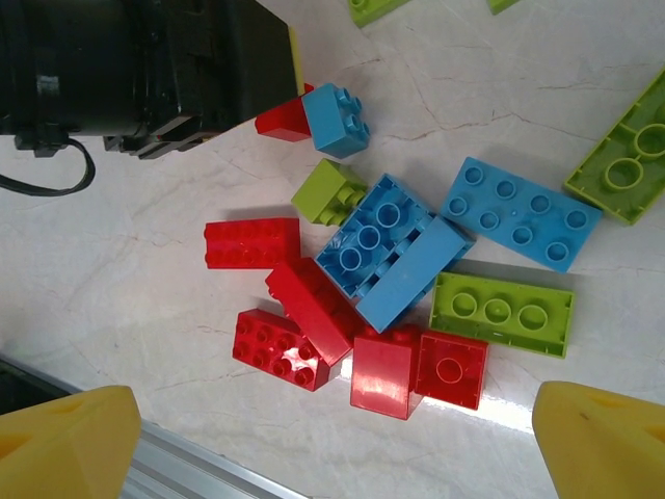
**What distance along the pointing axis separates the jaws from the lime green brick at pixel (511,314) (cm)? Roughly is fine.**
10 centimetres along the approach axis.

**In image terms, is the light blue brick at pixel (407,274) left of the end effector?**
No.

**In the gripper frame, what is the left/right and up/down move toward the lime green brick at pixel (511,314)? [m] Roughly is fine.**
To line the gripper up with the lime green brick at pixel (511,314) in its own frame, it should move 0.09 metres right and 0.04 metres down.

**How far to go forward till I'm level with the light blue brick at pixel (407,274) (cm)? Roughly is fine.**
I'd say 11 centimetres.

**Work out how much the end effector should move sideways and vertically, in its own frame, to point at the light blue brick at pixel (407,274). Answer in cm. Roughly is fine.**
Aligning the claw with the light blue brick at pixel (407,274) in the tool frame takes 4 centimetres right and 3 centimetres down.

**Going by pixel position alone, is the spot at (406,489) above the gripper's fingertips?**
No.

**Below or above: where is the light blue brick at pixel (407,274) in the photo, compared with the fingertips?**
In the photo, the light blue brick at pixel (407,274) is above the fingertips.

